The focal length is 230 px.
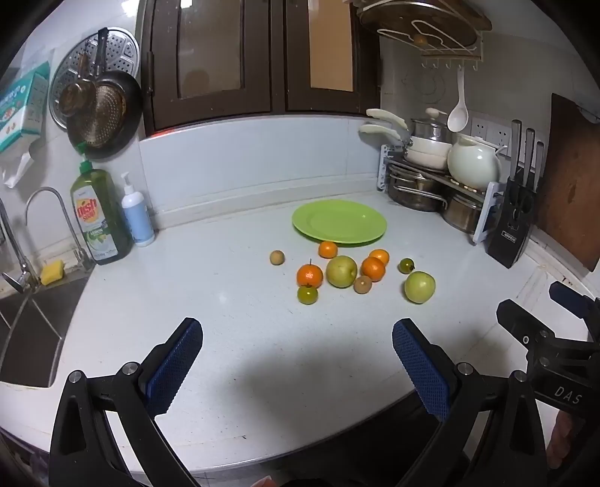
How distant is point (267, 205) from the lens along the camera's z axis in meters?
0.639

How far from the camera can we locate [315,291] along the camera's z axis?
32.9cm

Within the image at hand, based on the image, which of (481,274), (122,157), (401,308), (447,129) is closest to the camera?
(401,308)

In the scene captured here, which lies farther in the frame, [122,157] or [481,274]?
[122,157]

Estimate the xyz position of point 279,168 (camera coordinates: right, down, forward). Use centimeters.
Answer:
(-5.2, -23.8, 61.0)

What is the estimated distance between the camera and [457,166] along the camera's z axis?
439 mm

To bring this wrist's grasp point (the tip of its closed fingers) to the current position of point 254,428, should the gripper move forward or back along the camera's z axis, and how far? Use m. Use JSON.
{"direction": "forward", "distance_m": 0.051}

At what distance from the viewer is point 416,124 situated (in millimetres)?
538

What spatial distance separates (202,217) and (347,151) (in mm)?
474

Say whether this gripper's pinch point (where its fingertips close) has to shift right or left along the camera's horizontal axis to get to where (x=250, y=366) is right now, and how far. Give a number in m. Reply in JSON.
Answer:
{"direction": "left", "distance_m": 0.056}

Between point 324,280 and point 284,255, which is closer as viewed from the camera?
point 324,280

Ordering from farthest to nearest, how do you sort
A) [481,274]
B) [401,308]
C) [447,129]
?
[447,129] → [481,274] → [401,308]

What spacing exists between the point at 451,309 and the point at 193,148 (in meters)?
0.647

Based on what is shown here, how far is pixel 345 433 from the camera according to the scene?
18.2 cm

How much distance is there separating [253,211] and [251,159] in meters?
0.145

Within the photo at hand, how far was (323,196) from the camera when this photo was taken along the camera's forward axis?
69.3cm

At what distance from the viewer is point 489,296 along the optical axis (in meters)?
0.317

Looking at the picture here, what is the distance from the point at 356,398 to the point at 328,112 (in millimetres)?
736

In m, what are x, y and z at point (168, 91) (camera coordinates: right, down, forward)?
(-0.343, -0.432, 0.424)

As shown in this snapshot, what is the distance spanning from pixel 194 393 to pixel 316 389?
139 mm

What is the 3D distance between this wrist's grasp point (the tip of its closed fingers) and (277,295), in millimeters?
221

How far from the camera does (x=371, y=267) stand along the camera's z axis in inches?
13.94

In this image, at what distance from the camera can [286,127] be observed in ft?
1.810

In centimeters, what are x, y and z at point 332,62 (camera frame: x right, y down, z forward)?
(11.0, -62.1, 54.8)

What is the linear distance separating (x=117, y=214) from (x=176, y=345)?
50.8cm

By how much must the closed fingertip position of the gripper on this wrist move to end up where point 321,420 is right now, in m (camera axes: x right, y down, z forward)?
(0.025, 0.136, 0.060)

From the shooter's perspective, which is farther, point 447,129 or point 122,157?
point 447,129
